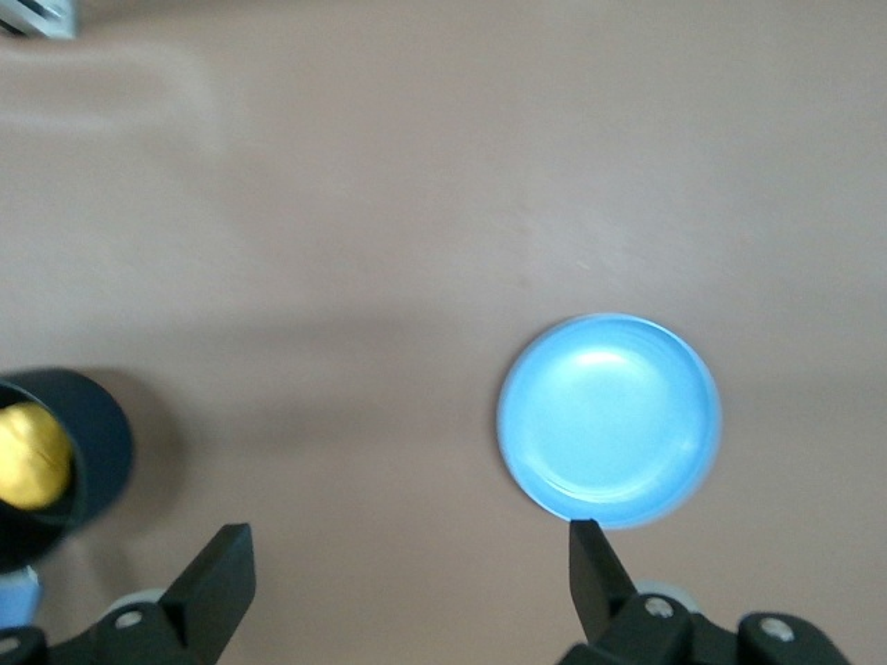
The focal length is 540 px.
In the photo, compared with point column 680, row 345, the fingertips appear lower.
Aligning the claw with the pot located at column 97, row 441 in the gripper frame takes 29cm to the left and 7cm down.
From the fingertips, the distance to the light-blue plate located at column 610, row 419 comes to 37cm.
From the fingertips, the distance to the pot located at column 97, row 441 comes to 42cm.
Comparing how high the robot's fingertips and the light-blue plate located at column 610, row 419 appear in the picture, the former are lower.
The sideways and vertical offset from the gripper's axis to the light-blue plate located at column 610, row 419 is 17cm to the right and 6cm down.
